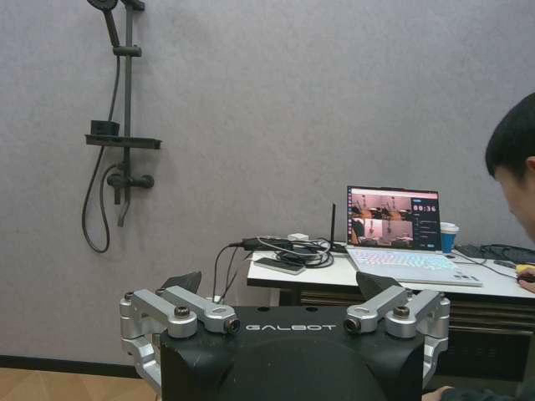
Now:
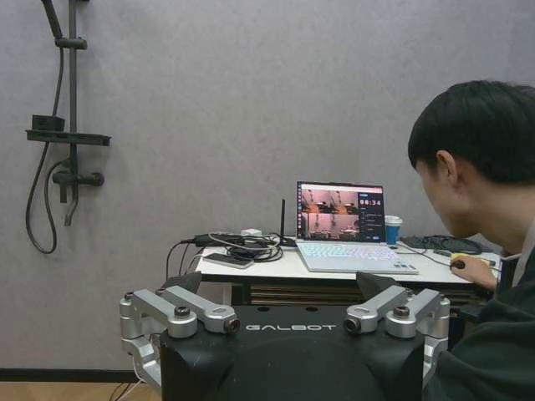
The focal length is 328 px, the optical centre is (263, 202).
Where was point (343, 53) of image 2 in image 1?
[395, 53]
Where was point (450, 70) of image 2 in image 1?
[514, 67]
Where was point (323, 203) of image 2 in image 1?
[377, 209]
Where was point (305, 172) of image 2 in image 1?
[355, 176]
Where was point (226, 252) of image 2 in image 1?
[275, 257]
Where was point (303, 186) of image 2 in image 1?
[353, 191]
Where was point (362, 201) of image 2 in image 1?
[415, 207]
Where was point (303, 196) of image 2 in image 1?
[354, 201]
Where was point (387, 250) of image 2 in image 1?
[444, 259]
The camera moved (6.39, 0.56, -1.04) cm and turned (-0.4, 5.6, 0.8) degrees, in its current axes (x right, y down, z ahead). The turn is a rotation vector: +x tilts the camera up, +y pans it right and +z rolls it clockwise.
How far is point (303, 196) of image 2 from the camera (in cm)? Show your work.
In image 1: (354, 201)
Lens distortion: small
With the camera's turn undone = (354, 201) rotated by (0.4, -5.6, -0.8) degrees = (320, 198)
Shift in x = 320 - 303 = 17 px
Pixels from centre = 320 - 263 = 57 px
Depth = (focal length × move right - pixels from centre × move ahead) / shift = (328 × 6.39 - 57 × (-1.04)) / 17 = (2095.92 - (-59.28)) / 17 = 2155.2 / 17 = 126.8 cm
